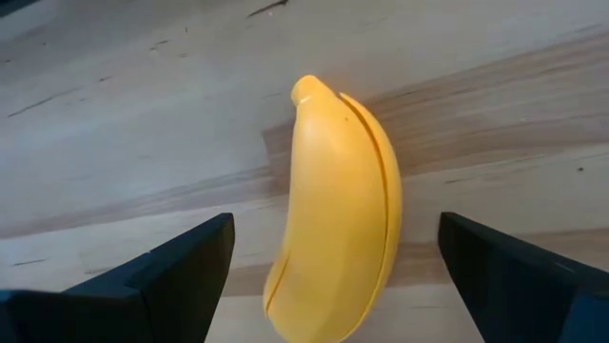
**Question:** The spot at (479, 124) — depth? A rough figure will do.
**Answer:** 10 cm

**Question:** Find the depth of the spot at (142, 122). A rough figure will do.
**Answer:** 13 cm

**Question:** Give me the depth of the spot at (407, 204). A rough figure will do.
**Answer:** 11 cm

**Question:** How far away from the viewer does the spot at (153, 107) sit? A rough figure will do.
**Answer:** 13 cm

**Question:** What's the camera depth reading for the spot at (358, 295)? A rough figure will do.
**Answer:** 10 cm

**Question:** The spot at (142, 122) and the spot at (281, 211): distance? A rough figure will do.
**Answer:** 7 cm

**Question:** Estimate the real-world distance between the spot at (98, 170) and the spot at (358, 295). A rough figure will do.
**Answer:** 13 cm

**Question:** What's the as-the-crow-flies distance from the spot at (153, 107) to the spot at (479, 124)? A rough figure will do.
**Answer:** 13 cm

